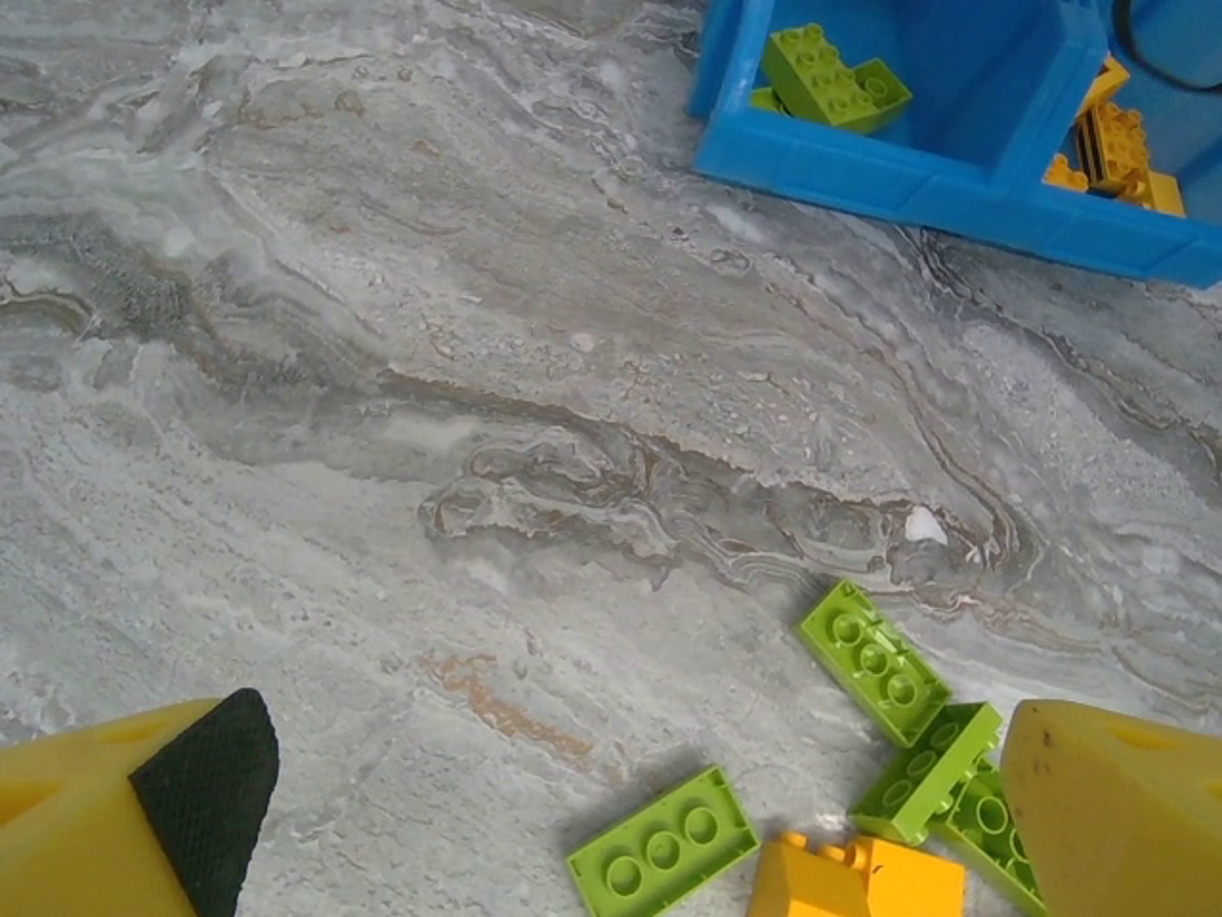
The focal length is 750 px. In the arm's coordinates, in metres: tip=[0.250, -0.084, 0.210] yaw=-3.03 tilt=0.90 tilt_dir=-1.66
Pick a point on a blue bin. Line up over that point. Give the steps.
Blue bin: at (999, 75)
Where the gripper would land: (498, 779)
Offset right in the image ≈ 0.215 m
Offset up in the image ≈ 0.319 m
Image right, in the arm's axes = (cos(yaw), sin(yaw)) = (cos(-3.03), sin(-3.03)) = (-0.994, -0.111)
Image up, in the arm's axes = (-sin(yaw), cos(yaw)) = (0.111, -0.994)
Move = offset right · image right + offset up · image up = 0.215 · (-0.994, -0.111) + 0.319 · (0.111, -0.994) = (-0.178, -0.341) m
Target = tip + move = (0.250, -0.084) + (-0.178, -0.341) = (0.072, -0.425) m
Length of the move = √((-0.178)² + (-0.341)²) = 0.385 m
Lined up to begin with (within 0.02 m)? 0.385 ≥ 0.02, so no
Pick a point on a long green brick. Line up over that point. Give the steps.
Long green brick: at (923, 774)
Where the gripper would land: (498, 779)
Offset right in the image ≈ 0.154 m
Offset up in the image ≈ 0.002 m
Image right, in the arm's axes = (cos(yaw), sin(yaw)) = (cos(-3.03), sin(-3.03)) = (-0.994, -0.111)
Image up, in the arm's axes = (-sin(yaw), cos(yaw)) = (0.111, -0.994)
Move = offset right · image right + offset up · image up = 0.154 · (-0.994, -0.111) + 0.002 · (0.111, -0.994) = (-0.153, -0.019) m
Target = tip + move = (0.250, -0.084) + (-0.153, -0.019) = (0.097, -0.103) m
Length of the move = √((-0.153)² + (-0.019)²) = 0.154 m
Lined up to begin with (within 0.02 m)? 0.154 ≥ 0.02, so no
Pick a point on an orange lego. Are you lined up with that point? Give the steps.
Orange lego: at (799, 883)
Where the gripper would land: (498, 779)
Offset right in the image ≈ 0.101 m
Offset up in the image ≈ -0.032 m
Image right, in the arm's axes = (cos(yaw), sin(yaw)) = (cos(-3.03), sin(-3.03)) = (-0.994, -0.111)
Image up, in the arm's axes = (-sin(yaw), cos(yaw)) = (0.111, -0.994)
Move = offset right · image right + offset up · image up = 0.101 · (-0.994, -0.111) + (-0.032) · (0.111, -0.994) = (-0.104, 0.021) m
Target = tip + move = (0.250, -0.084) + (-0.104, 0.021) = (0.146, -0.063) m
Length of the move = √((-0.104)² + 0.021²) = 0.106 m
Lined up (within 0.02 m)? 0.106 ≥ 0.02, so no
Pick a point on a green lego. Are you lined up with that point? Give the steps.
Green lego: at (860, 648)
Where the gripper would land: (498, 779)
Offset right in the image ≈ 0.143 m
Offset up in the image ≈ 0.050 m
Image right, in the arm's axes = (cos(yaw), sin(yaw)) = (cos(-3.03), sin(-3.03)) = (-0.994, -0.111)
Image up, in the arm's axes = (-sin(yaw), cos(yaw)) = (0.111, -0.994)
Move = offset right · image right + offset up · image up = 0.143 · (-0.994, -0.111) + 0.050 · (0.111, -0.994) = (-0.137, -0.066) m
Target = tip + move = (0.250, -0.084) + (-0.137, -0.066) = (0.113, -0.150) m
Length of the move = √((-0.137)² + (-0.066)²) = 0.152 m
Lined up (within 0.02 m)? 0.152 ≥ 0.02, so no
